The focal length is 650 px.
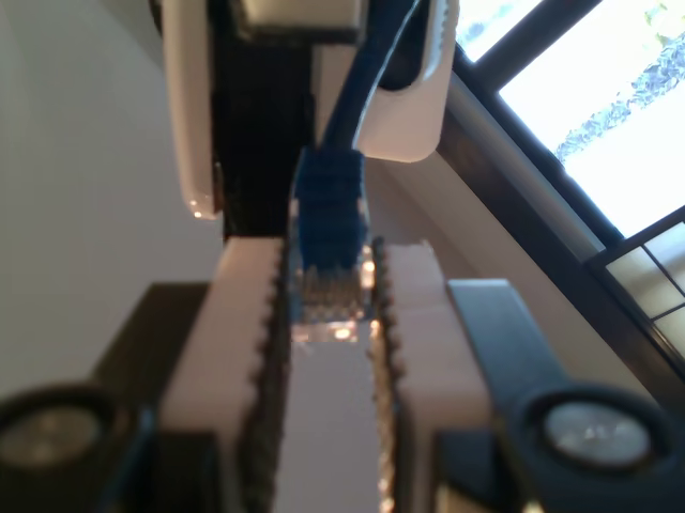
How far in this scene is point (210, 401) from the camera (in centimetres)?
8.0

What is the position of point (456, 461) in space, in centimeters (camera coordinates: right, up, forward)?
(1.3, -2.2, 7.1)

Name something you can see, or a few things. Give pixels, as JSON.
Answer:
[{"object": "cable", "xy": [330, 214]}]

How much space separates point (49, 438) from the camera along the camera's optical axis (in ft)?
0.24

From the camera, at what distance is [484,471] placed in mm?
70

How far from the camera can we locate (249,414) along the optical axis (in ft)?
0.26

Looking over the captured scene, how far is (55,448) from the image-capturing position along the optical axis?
0.07 meters

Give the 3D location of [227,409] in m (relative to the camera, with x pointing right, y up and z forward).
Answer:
(-0.014, -0.018, 0.079)

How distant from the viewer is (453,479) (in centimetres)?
6.9

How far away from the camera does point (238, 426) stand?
7.6 cm

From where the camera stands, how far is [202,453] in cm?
7.3
